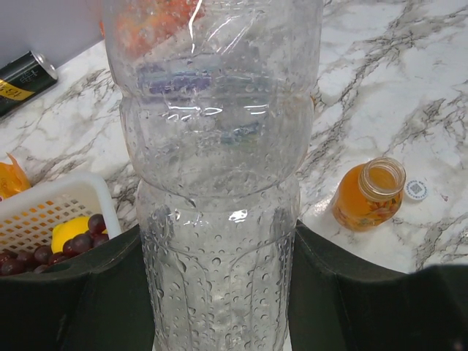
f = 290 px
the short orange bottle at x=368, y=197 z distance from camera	10.9 inches
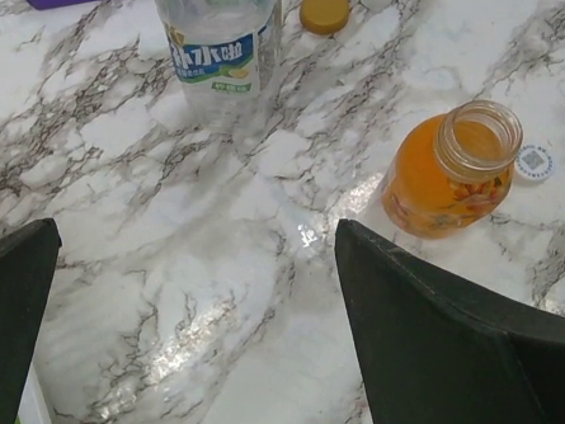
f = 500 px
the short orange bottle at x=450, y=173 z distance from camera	10.3 inches
